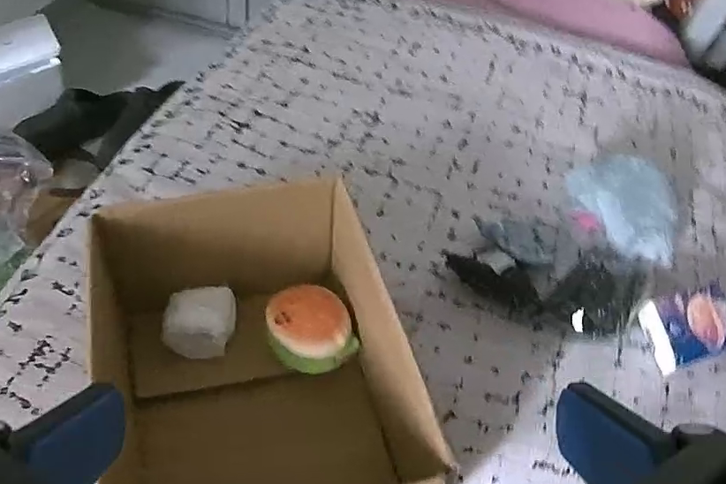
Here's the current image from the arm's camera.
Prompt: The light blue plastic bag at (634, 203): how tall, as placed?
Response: About 2.6 in.

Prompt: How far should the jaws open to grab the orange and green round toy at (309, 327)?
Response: About 2.0 in.

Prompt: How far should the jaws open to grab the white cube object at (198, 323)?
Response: About 1.8 in.

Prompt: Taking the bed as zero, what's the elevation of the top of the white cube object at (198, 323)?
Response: About 1.0 in.

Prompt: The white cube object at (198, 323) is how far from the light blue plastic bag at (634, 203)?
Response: About 12.3 in.

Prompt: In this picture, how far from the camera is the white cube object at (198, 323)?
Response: About 15.3 in.

